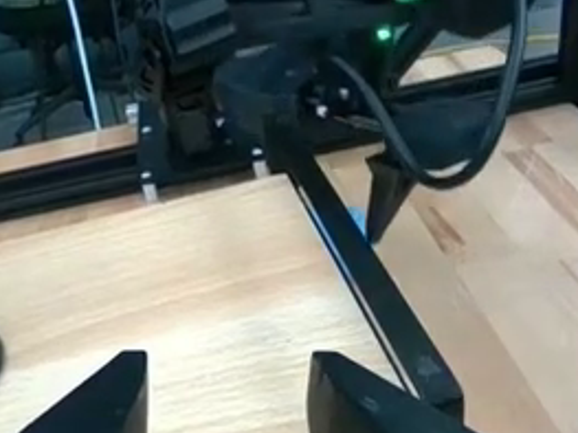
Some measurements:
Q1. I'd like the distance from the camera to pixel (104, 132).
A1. 0.818 m

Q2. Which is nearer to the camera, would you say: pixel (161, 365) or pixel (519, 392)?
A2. Pixel (161, 365)

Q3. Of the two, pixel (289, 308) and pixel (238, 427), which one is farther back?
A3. Pixel (289, 308)

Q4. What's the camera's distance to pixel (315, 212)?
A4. 0.345 m

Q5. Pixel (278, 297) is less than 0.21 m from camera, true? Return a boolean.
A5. False

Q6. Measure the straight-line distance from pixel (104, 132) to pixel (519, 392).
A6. 0.552 m

